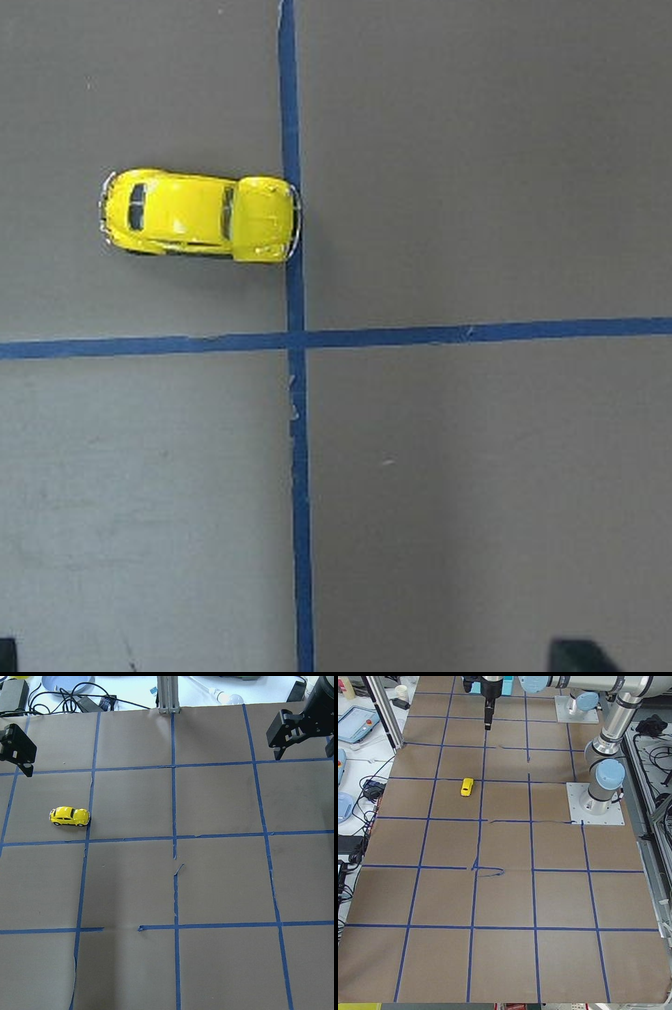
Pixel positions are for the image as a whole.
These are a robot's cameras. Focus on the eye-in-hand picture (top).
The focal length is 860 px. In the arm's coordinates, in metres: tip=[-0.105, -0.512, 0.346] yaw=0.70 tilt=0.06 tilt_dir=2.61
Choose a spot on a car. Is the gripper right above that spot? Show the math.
Car: pixel (198, 215)
Where the gripper would land: (243, 418)
Offset right in the image ≈ -0.023 m
Offset up in the image ≈ 0.115 m
Image right, in the arm's axes = (cos(yaw), sin(yaw)) = (cos(0.70), sin(0.70)) = (0.765, 0.644)
Image up, in the arm's axes = (-sin(yaw), cos(yaw)) = (-0.644, 0.765)
Move = offset right × image right + offset up × image up = -0.023 × (0.765, 0.644) + 0.115 × (-0.644, 0.765) = (-0.092, 0.073) m
New position = tip + move = (-0.105, -0.512) + (-0.092, 0.073) = (-0.197, -0.439) m
Distance to move = √((-0.092)² + 0.073²) = 0.117 m
Lined up (within 0.02 m)? 0.117 ≥ 0.02, so no
